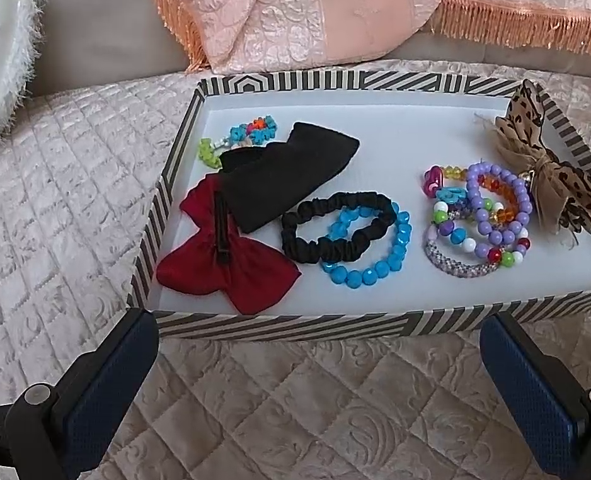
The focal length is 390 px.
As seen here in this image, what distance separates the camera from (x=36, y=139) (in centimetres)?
35.5

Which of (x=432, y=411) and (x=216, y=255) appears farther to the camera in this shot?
(x=216, y=255)

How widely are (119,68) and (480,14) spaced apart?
451mm

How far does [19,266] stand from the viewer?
0.835ft

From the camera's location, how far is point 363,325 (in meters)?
0.19

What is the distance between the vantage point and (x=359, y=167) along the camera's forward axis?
287 millimetres

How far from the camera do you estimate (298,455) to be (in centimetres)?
17.3

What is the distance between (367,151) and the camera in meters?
0.30

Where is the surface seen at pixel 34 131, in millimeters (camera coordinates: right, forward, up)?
(-306, 365, 118)

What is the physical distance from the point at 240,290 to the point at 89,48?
1.364 ft

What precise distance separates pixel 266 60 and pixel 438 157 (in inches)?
8.65

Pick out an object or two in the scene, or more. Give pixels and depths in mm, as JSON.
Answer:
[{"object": "striped tray", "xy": [387, 324], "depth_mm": 189}, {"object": "quilted sofa seat", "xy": [299, 428], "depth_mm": 182}, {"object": "black scrunchie", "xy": [324, 227], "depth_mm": 255}, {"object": "leopard bow", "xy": [545, 170], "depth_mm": 235}]

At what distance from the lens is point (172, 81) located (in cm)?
40.8

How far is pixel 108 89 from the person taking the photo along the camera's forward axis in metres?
0.43

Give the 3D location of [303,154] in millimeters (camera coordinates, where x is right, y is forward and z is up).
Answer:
(5, 250, 56)

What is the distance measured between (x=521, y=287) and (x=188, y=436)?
216 mm

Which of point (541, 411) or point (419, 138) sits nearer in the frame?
point (541, 411)

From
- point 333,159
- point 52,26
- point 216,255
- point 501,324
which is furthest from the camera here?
point 52,26
